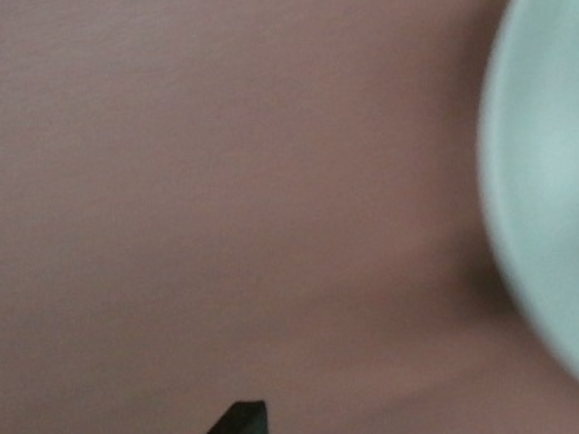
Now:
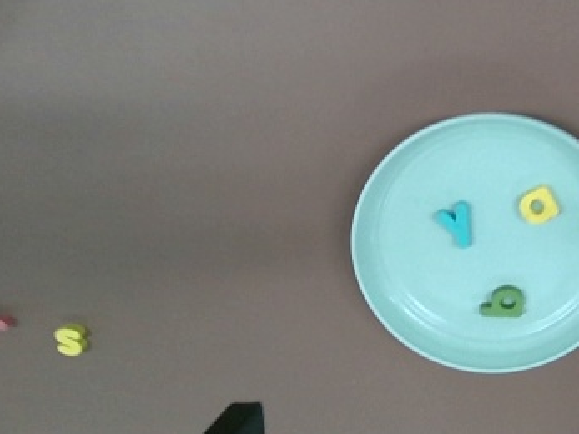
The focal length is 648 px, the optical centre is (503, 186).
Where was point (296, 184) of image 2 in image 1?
[319, 151]
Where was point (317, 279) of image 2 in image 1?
[431, 348]
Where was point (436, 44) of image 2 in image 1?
out of view
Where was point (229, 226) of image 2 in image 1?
[205, 296]
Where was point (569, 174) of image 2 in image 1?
out of view
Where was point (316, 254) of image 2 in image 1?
[411, 295]
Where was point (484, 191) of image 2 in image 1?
out of view
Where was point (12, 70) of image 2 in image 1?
out of view
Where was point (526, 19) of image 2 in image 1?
out of view
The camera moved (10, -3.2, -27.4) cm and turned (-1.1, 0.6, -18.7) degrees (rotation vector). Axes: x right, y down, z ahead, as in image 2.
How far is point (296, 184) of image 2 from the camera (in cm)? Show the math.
Same point in image 1: (319, 151)
Lens distortion: small
With the camera's turn undone = (319, 151) rotated by (1.1, -0.6, 18.7) degrees = (334, 80)
Disparity in y = 80 - 184 = -104 px
Pixels from centre = 80 - 186 = -106 px
Depth = (focal length · move down - pixels from centre · move ahead) / disparity = (648 · (-3.2) - (-106) · (-27.4)) / (-104) = (-2073.6 - 2904.4) / (-104) = -4978 / (-104) = 47.9 cm
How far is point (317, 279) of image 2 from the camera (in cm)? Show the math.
Same point in image 1: (431, 348)
Lens distortion: small
With the camera's turn undone = (431, 348) rotated by (1.1, -0.6, 18.7) degrees = (379, 303)
Disparity in x = 379 - 317 = 62 px
Pixels from centre = 379 - 503 = -124 px
Depth = (focal length · move right - pixels from centre · move ahead) / disparity = (648 · 10 - (-124) · (-27.4)) / 62 = (6480 - 3397.6) / 62 = 3082.4 / 62 = 49.7 cm
